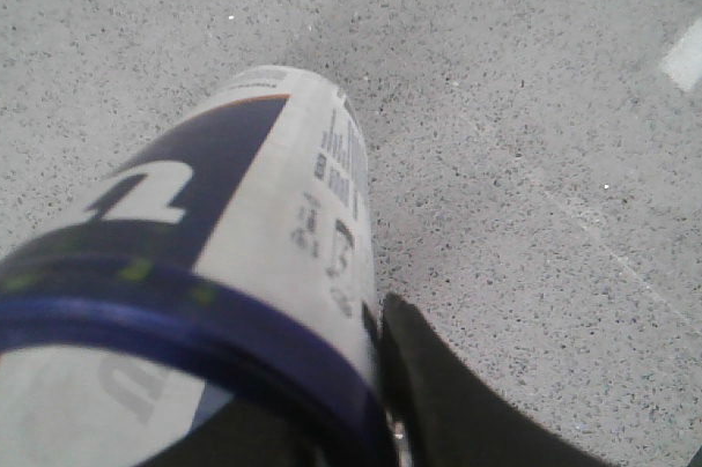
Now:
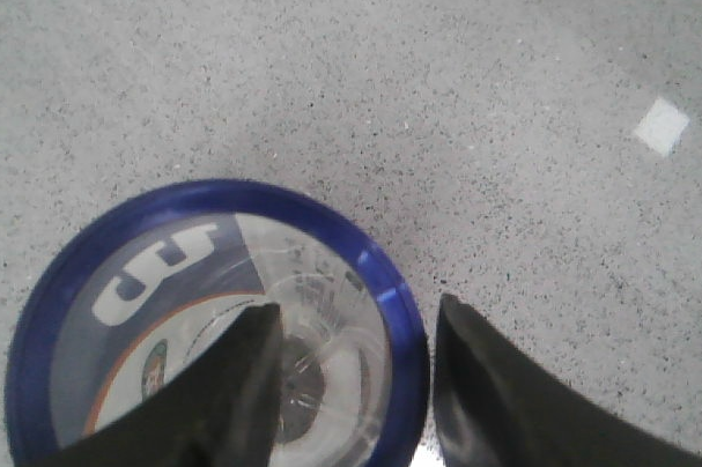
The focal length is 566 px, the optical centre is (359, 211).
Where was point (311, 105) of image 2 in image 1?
out of view
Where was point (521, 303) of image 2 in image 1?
[532, 109]
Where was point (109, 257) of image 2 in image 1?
moved
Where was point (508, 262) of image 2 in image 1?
[523, 69]
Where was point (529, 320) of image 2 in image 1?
[539, 126]
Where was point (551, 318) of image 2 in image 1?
[562, 125]
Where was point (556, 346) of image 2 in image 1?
[565, 152]
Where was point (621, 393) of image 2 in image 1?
[626, 200]
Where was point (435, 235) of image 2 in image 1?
[450, 36]
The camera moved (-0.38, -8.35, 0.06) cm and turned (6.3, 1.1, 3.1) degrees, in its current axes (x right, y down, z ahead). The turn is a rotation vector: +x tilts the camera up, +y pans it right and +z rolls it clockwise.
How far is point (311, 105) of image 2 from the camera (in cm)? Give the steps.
Match in image 1: out of view, so can't triangulate
Depth ~ 36.6 cm
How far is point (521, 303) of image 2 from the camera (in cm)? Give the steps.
Match in image 1: (532, 109)
Lens distortion: small
Corrected for the turn = (532, 109) rotated by (-6.3, -1.1, -3.1) degrees = (514, 164)
Parallax in y = 164 - 303 = -139 px
Pixels from centre = 164 - 211 = -47 px
Depth = (focal length * move down - pixels from centre * move ahead) / parallax = (566 * (-8.35) - (-47) * 0.06) / (-139) = (-4726.1 - (-2.82)) / (-139) = -4723.28 / (-139) = 34.0 cm
